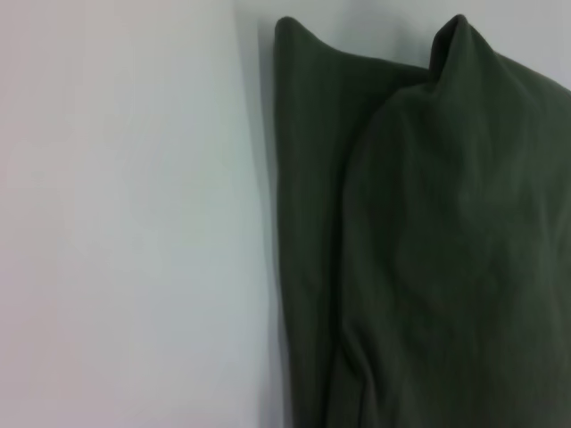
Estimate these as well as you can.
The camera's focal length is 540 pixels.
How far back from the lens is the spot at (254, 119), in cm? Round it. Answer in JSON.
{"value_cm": 22}
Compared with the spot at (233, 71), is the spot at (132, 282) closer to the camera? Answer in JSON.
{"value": true}
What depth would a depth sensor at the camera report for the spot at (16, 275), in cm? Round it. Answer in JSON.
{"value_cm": 17}
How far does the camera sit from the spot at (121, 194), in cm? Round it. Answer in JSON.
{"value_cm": 19}
